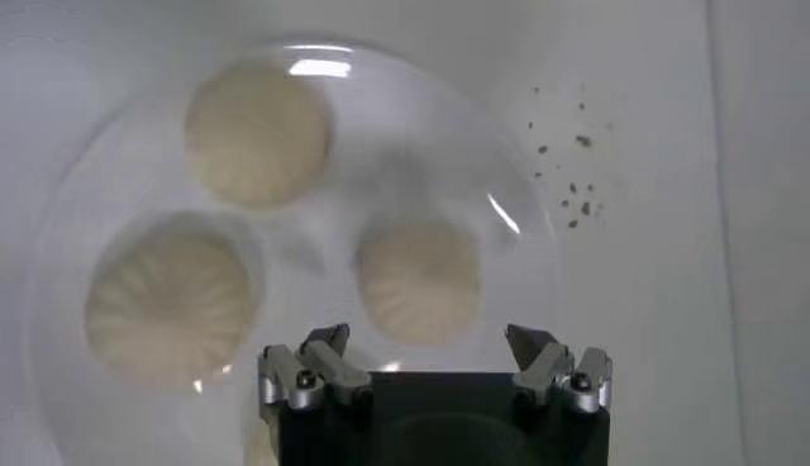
Q: Check whether the width of the baozi at pixel (418, 281) is under 40mm. Reply YES or NO.
A: NO
Q: what is distance of the baozi at pixel (418, 281) to the camera
A: around 289mm
